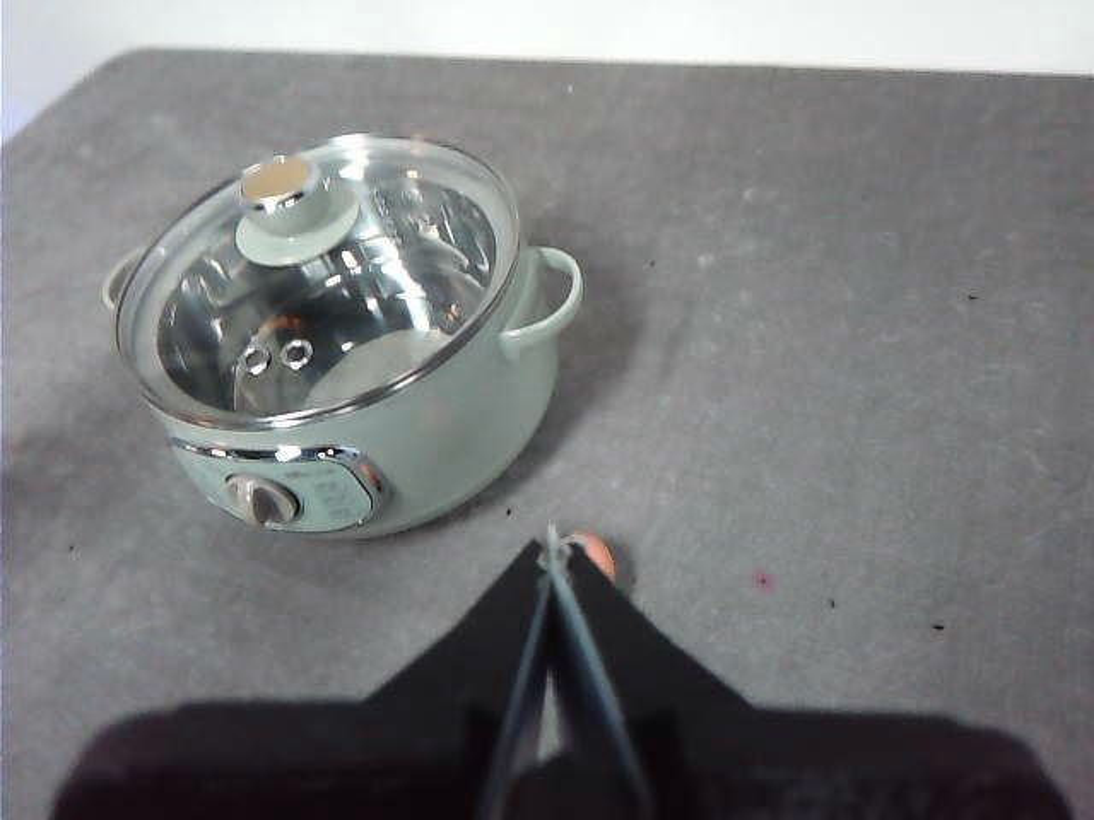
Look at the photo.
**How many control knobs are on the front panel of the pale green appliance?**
One knob

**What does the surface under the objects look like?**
It is a grey tabletop with a few small dark specks and a pinkish spot.

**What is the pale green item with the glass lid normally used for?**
Cooking food

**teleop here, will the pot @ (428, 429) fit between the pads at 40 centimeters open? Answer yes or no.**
yes

